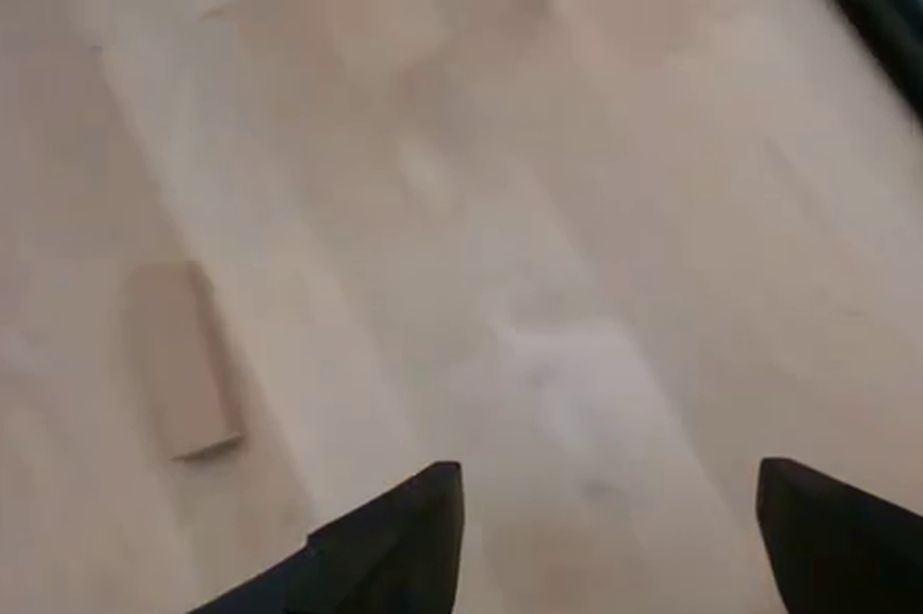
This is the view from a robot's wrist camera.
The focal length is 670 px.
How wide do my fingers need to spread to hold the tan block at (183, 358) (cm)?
Something like 3.6 centimetres.
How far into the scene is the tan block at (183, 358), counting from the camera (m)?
0.264 metres.
